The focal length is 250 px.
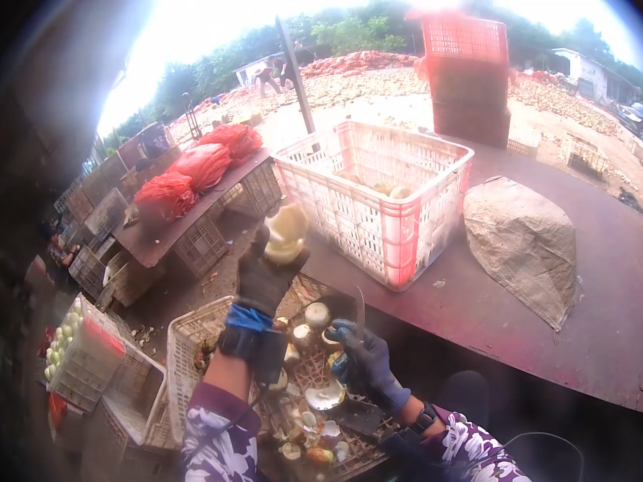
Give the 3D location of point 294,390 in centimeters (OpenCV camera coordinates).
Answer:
(-7.2, 36.0, 51.7)

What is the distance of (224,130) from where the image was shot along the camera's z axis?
50.97 inches

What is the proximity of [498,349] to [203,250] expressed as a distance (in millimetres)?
1290

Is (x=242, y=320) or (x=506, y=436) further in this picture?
(x=506, y=436)

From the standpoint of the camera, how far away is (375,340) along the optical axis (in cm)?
32.6

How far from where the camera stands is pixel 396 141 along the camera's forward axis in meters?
0.638

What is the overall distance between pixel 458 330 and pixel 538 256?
280mm

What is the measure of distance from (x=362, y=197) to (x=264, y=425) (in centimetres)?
68.3

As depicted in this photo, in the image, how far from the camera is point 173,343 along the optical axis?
73.7cm

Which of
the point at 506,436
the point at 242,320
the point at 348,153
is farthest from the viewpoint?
the point at 348,153

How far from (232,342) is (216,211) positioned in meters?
1.528

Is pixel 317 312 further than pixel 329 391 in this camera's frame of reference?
Yes

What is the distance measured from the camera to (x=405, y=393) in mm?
278

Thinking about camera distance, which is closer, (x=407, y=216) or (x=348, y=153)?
(x=407, y=216)

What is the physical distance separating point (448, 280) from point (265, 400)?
549 mm

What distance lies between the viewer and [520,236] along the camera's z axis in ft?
1.536

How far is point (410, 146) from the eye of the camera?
608 millimetres

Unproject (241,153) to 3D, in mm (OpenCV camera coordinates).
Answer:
(-457, -505, 1307)

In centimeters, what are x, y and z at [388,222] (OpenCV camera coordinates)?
(12.3, -3.5, 44.4)

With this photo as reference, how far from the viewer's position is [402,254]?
48.3 cm

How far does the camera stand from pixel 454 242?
22.33 inches

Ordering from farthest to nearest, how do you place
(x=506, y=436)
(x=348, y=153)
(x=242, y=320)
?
(x=348, y=153) → (x=506, y=436) → (x=242, y=320)

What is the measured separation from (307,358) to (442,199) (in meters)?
0.497
